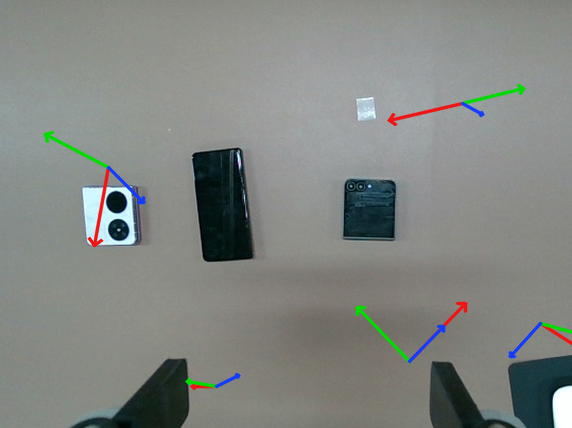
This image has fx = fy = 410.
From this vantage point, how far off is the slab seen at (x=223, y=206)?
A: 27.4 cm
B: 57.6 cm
B: 57.6 cm
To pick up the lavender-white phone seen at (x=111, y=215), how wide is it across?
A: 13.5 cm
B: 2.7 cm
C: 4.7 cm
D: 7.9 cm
D: 7.9 cm
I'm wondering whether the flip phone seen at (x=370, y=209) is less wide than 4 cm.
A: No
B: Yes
A: No
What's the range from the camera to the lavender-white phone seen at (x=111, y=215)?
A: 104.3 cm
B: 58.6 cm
B: 58.6 cm
